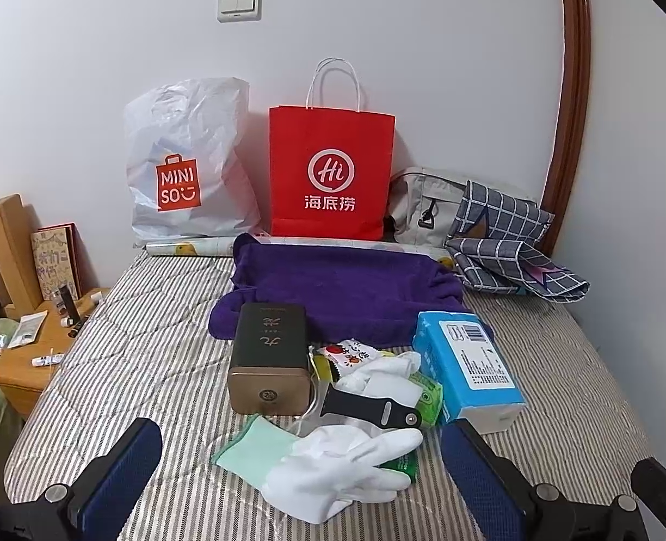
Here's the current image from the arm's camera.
The depth of the spot at pixel (239, 113) is 549 mm.
From where the picture was taken, the spot at pixel (535, 394) is about 383 mm away.
Of the spot at pixel (403, 400) and the spot at pixel (126, 126), the more distant from the viewpoint is the spot at pixel (126, 126).
Between the spot at pixel (151, 74) and the spot at pixel (121, 350), the one closer to the camera is the spot at pixel (121, 350).
The real-world distance between the spot at pixel (535, 394) and the spot at pixel (239, 113) is approximately 659 mm.
The distance from the camera to the spot at pixel (388, 436) is 247 mm.
